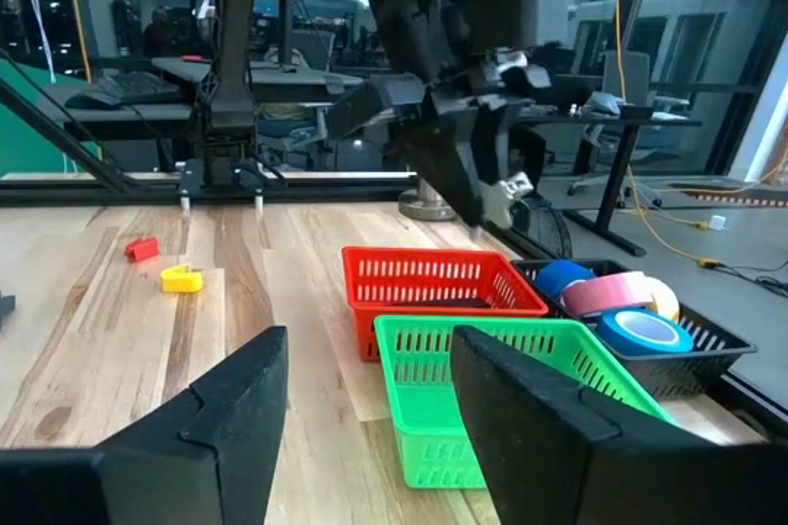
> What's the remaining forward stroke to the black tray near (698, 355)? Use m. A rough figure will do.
about 0.19 metres
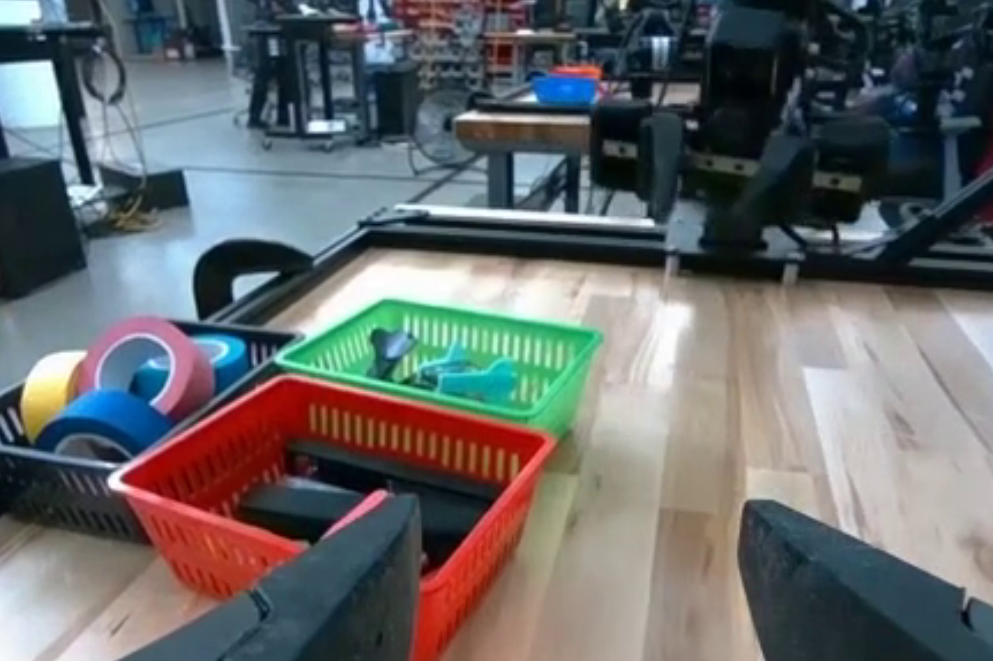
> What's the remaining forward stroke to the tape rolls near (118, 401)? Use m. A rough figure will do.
about 0.23 metres
